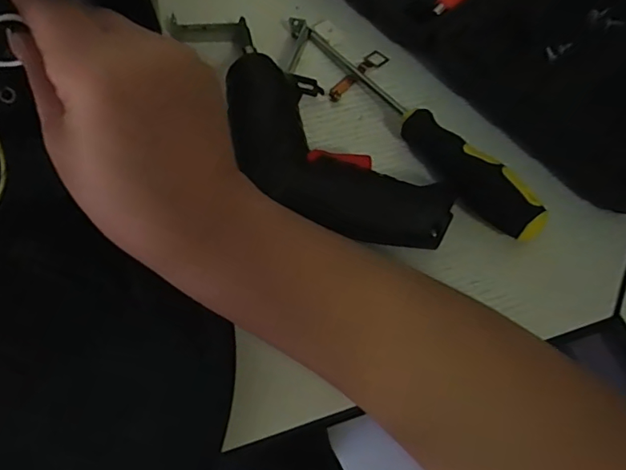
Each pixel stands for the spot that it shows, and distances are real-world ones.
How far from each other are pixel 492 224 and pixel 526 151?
69 millimetres

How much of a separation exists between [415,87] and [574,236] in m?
0.146

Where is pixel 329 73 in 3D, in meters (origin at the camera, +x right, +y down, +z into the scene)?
(0.012, -0.116, 0.374)

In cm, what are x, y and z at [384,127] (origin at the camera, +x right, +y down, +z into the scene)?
(4.8, -7.3, 35.2)

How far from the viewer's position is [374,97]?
0.364m

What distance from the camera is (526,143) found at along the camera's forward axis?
34.2 cm

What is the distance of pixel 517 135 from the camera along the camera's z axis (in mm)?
345

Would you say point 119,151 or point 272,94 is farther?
point 272,94

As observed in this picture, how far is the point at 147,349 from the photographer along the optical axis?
0.947 ft

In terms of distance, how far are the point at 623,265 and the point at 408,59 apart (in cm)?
19.8

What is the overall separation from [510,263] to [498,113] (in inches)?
4.26

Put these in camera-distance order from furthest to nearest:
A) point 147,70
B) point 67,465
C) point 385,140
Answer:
point 385,140
point 67,465
point 147,70

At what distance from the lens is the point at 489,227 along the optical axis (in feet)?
1.018

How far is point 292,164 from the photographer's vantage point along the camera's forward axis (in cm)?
29.1

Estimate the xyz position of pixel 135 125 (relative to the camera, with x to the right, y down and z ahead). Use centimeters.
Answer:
(-6.0, -3.7, 17.8)

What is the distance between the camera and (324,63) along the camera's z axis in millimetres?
378

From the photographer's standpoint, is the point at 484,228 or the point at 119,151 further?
the point at 484,228

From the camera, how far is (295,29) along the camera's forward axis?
383 mm

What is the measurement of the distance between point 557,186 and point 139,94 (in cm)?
26.3

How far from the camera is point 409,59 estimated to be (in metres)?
0.380

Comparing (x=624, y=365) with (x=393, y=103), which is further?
(x=393, y=103)

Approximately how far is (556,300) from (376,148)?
0.142m

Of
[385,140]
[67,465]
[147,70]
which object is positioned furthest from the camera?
[385,140]
